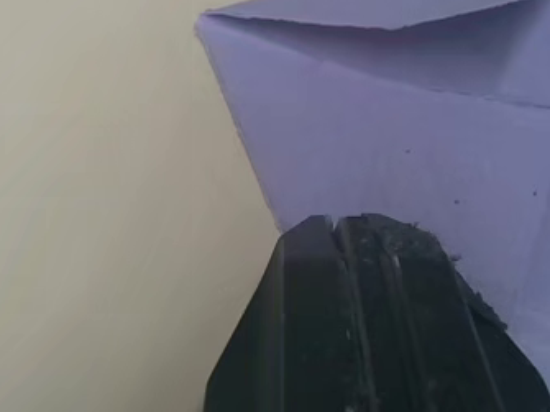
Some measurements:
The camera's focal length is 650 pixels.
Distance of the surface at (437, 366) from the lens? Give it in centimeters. 6.1 cm.
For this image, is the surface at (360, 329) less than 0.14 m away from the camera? Yes.
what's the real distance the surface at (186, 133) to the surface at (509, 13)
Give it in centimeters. 6.0 cm.
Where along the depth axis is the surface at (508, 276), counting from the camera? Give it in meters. 0.094 m.
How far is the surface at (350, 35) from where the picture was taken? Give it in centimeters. 10.6 cm.
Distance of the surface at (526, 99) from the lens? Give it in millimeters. 103 mm.
